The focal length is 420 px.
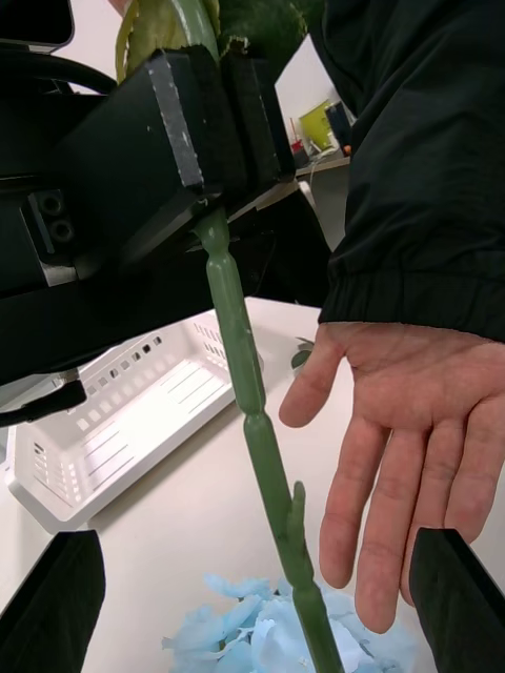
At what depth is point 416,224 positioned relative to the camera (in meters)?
0.211

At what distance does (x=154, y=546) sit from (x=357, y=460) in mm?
346

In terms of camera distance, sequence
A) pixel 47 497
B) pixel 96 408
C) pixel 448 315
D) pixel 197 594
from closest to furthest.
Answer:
pixel 448 315, pixel 197 594, pixel 47 497, pixel 96 408

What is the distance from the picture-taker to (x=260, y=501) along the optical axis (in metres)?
0.453

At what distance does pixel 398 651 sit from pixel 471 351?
0.224 metres

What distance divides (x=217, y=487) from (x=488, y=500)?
372mm

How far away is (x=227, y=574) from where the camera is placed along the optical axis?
1.299 ft

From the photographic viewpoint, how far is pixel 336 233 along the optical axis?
2.818 metres

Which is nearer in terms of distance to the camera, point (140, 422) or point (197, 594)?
point (197, 594)

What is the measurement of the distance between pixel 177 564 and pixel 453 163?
1.441ft

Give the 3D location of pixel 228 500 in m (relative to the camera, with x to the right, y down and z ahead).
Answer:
(-0.021, 0.188, 0.478)

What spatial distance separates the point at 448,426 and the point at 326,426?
0.992 ft

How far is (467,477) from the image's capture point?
18.6cm

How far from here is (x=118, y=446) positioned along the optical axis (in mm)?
686

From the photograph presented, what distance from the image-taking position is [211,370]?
749mm

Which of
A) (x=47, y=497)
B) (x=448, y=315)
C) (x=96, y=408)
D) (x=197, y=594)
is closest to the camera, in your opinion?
(x=448, y=315)

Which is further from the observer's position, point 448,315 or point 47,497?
point 47,497

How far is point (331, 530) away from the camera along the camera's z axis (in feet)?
0.713

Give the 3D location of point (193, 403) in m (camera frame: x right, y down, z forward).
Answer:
(-0.090, 0.109, 0.689)

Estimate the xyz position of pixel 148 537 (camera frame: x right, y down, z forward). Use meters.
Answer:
(-0.117, 0.238, 0.488)

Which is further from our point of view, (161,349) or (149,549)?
(161,349)

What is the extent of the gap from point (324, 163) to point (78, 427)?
1.838 m

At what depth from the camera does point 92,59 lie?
74.17 inches
